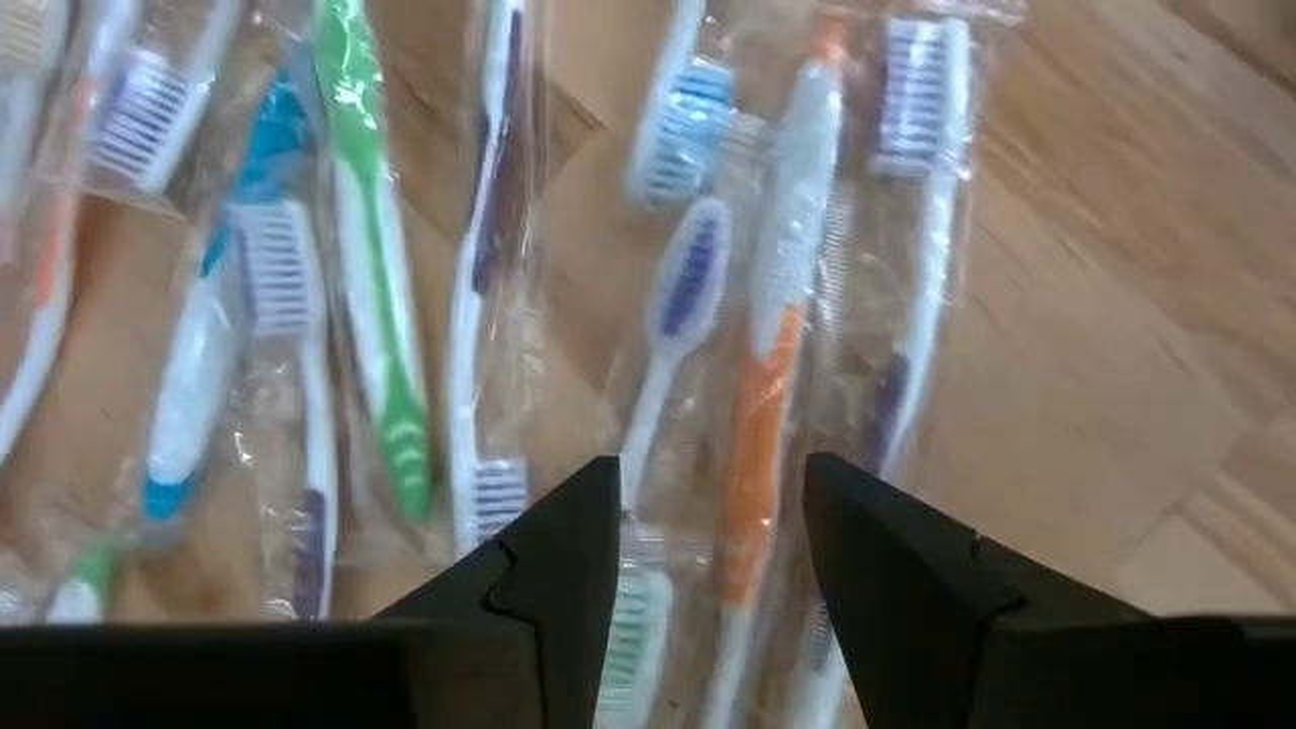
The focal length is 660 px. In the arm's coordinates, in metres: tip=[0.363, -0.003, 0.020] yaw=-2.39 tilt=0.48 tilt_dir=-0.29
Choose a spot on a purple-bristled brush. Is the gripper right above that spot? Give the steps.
Purple-bristled brush: at (677, 304)
Going straight down, the gripper lands at: (742, 463)
Gap right in the picture ≈ -0.013 m
Gap up in the picture ≈ 0.031 m
Picture right, in the arm's axes = (cos(yaw), sin(yaw)) = (cos(-2.39), sin(-2.39)) = (-0.731, -0.683)
Picture up, in the arm's axes = (-sin(yaw), cos(yaw)) = (0.683, -0.731)
Move = gap right * picture right + gap up * picture up = -0.013 * (-0.731, -0.683) + 0.031 * (0.683, -0.731) = (0.031, -0.014) m
New position = tip + move = (0.363, -0.003) + (0.031, -0.014) = (0.394, -0.017) m
Distance to move = sqrt(0.031^2 + (-0.014)^2) = 0.034 m
Lined up (within 0.02 m)? 0.034 >= 0.02, so no
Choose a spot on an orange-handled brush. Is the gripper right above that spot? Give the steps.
Orange-handled brush: at (766, 438)
Going straight down, the gripper lands at: (742, 463)
Gap right in the picture ≈ 0.005 m
Gap up in the picture ≈ 0.005 m
Picture right, in the arm's axes = (cos(yaw), sin(yaw)) = (cos(-2.39), sin(-2.39)) = (-0.731, -0.683)
Picture up, in the arm's axes = (-sin(yaw), cos(yaw)) = (0.683, -0.731)
Move = gap right * picture right + gap up * picture up = 0.005 * (-0.731, -0.683) + 0.005 * (0.683, -0.731) = (0.000, -0.007) m
New position = tip + move = (0.363, -0.003) + (0.000, -0.007) = (0.363, -0.010) m
Distance to move = sqrt(0.000^2 + (-0.007)^2) = 0.007 m
Lined up (within 0.02 m)? 0.007 < 0.02, so yes
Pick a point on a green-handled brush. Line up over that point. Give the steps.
Green-handled brush: at (375, 284)
Going straight down, the gripper lands at: (742, 463)
Gap right in the picture ≈ -0.078 m
Gap up in the picture ≈ 0.037 m
Picture right, in the arm's axes = (cos(yaw), sin(yaw)) = (cos(-2.39), sin(-2.39)) = (-0.731, -0.683)
Picture up, in the arm's axes = (-sin(yaw), cos(yaw)) = (0.683, -0.731)
Move = gap right * picture right + gap up * picture up = -0.078 * (-0.731, -0.683) + 0.037 * (0.683, -0.731) = (0.082, 0.026) m
New position = tip + move = (0.363, -0.003) + (0.082, 0.026) = (0.445, 0.023) m
Distance to move = sqrt(0.082^2 + 0.026^2) = 0.086 m
Lined up before moving (within 0.02 m)? 0.086 >= 0.02, so no
